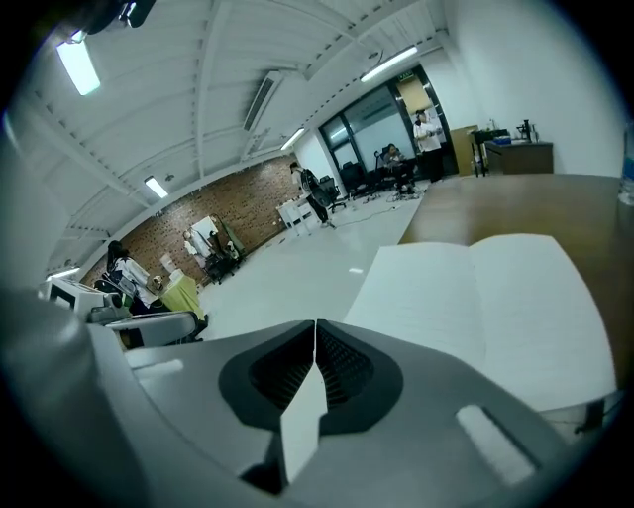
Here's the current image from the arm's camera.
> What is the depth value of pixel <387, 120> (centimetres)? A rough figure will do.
279 cm
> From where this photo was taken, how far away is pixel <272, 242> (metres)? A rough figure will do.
4.27 m
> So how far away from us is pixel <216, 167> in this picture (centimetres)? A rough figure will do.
351 cm
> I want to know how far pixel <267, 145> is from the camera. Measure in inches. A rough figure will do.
154 in
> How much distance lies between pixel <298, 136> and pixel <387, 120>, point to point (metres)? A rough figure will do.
2.92 m
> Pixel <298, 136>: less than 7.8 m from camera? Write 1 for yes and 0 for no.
1
